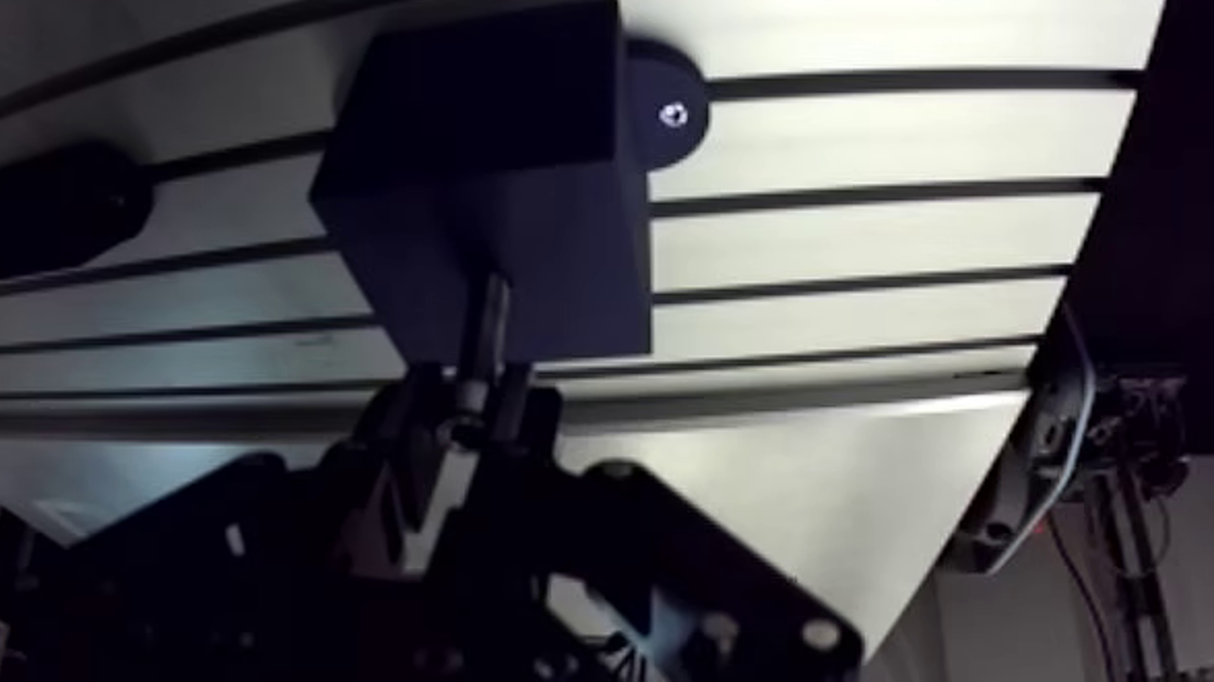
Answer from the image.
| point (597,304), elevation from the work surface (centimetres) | 7.1 |
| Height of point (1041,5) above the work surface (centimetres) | 0.0 |
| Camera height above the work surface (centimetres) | 19.8 |
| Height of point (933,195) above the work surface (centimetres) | 0.0 |
